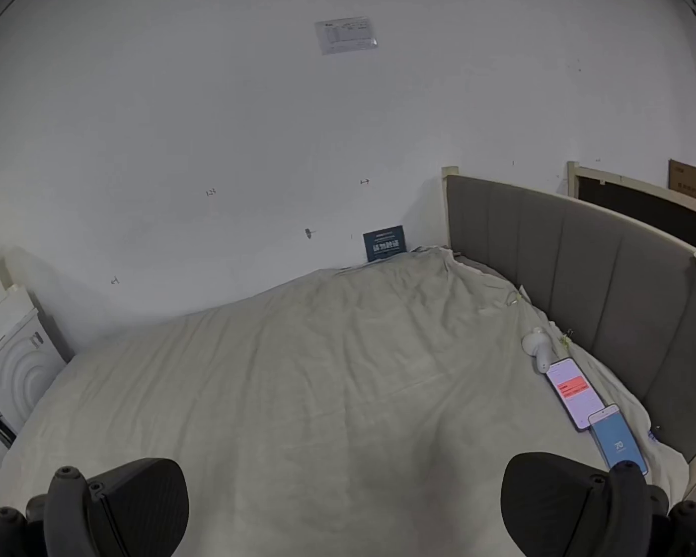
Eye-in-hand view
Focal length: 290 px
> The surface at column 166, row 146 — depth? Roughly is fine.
Looks like 37 inches.
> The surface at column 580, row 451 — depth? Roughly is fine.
Looks like 12 inches.
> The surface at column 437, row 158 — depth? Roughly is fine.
Looks like 44 inches.
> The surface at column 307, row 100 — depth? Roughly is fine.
Looks like 38 inches.
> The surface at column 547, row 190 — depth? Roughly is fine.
Looks like 48 inches.
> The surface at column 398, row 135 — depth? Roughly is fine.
Looks like 42 inches.
